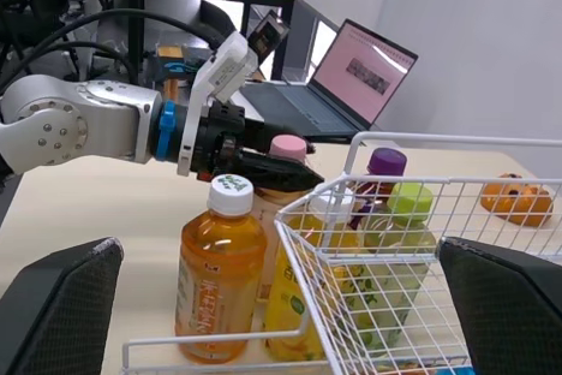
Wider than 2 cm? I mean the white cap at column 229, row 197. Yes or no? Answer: Yes
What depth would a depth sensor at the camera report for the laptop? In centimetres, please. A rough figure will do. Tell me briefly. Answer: From the lens, the laptop is about 110 cm away.
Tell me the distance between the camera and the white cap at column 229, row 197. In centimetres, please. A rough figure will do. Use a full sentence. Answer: Along the camera's viewing axis, the white cap at column 229, row 197 is 33 cm out.
